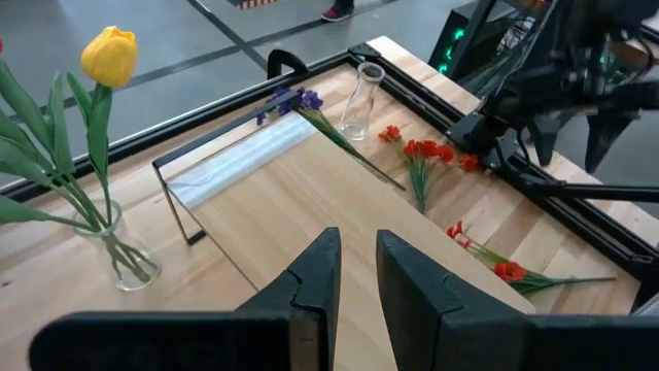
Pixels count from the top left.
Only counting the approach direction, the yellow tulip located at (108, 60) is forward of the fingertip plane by 0.169 meters.
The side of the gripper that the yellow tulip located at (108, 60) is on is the left.
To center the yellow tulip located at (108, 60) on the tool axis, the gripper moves 0.179 meters to the left and 0.061 meters up.
